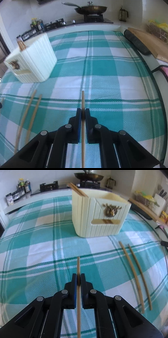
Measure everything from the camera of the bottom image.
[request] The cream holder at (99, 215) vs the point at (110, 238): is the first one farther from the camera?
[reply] no
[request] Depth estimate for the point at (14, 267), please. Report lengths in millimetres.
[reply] 156
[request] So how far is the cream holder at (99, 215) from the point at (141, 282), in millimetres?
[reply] 214
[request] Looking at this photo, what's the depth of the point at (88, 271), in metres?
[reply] 0.181
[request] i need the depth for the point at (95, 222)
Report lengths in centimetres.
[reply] 19.7
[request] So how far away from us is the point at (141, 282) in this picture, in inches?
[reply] 6.8
